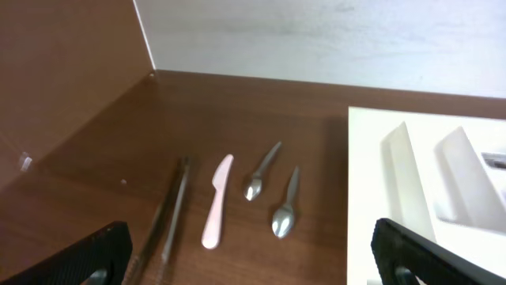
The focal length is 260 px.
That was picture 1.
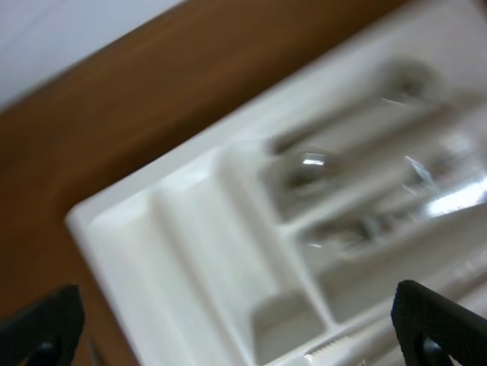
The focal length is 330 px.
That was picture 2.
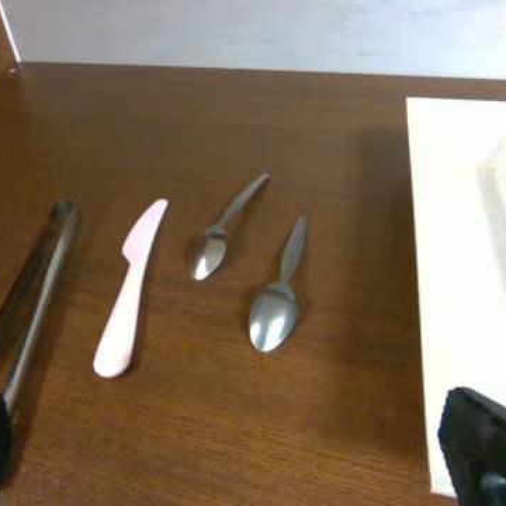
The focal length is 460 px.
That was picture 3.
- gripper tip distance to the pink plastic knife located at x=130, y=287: 0.227 meters
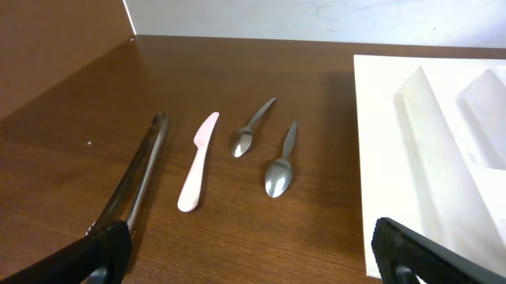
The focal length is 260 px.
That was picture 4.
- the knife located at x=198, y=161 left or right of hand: left
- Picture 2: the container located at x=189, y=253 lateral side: left
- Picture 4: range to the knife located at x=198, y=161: 0.312 meters
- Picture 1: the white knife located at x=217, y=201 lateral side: left
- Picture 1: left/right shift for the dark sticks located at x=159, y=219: 0.133 meters left
